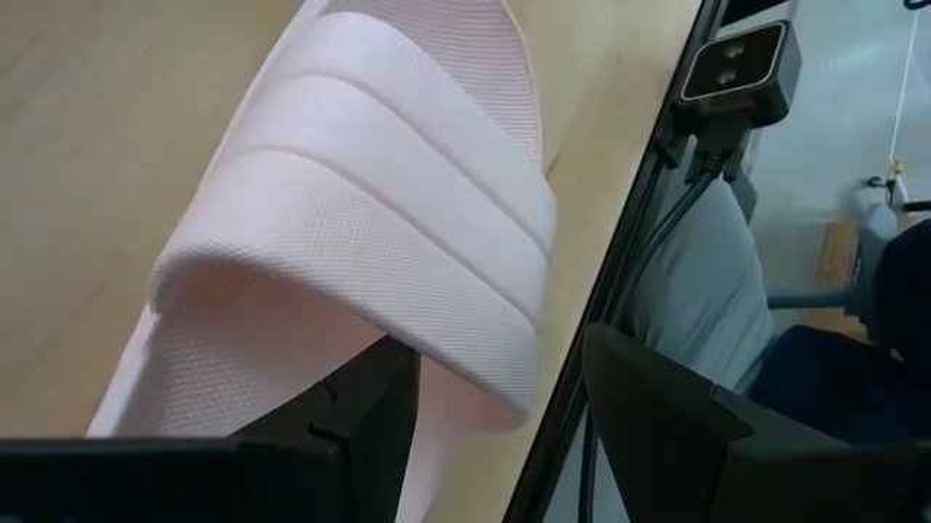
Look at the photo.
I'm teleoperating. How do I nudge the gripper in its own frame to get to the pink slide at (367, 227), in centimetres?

Shift 3.0 cm left, 3.0 cm up and 0.5 cm back.

